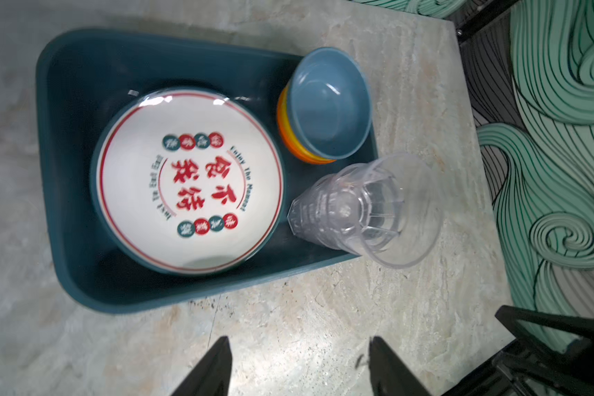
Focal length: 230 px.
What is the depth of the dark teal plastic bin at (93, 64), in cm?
24.2
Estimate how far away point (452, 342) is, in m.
0.454
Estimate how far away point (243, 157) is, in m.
0.297
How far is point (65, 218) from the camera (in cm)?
19.8
